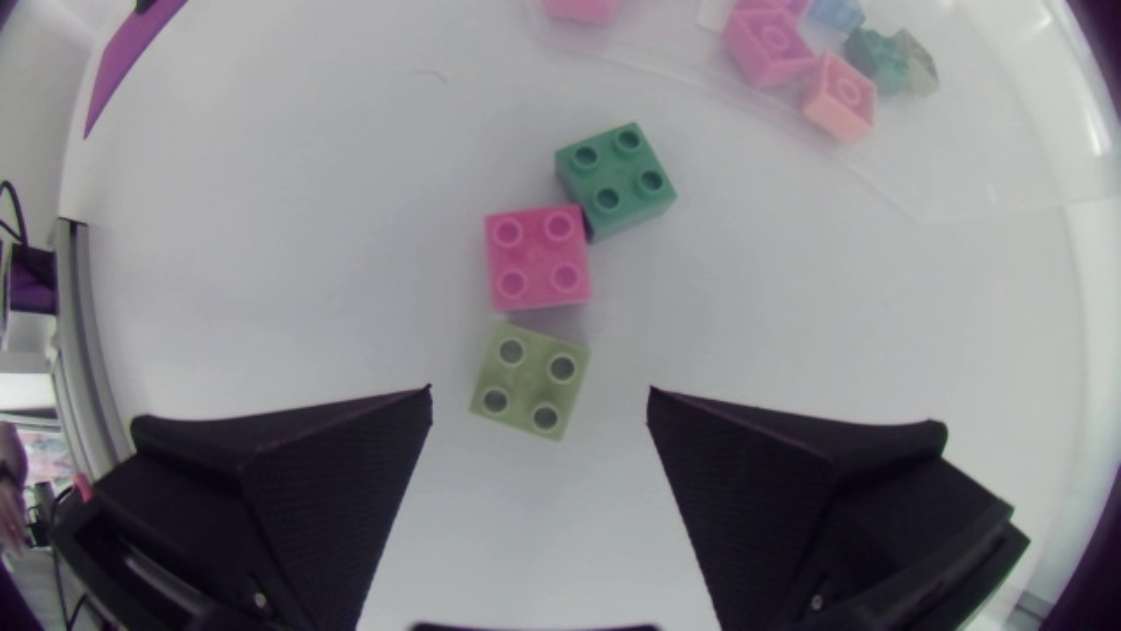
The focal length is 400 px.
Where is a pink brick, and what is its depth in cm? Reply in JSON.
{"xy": [538, 258], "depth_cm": 12.3}
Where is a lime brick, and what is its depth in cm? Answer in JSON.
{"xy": [531, 379], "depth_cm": 12.1}
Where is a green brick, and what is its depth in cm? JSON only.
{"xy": [617, 179], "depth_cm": 12.6}
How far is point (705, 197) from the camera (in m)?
0.142
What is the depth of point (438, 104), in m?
0.151
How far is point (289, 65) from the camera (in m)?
0.159
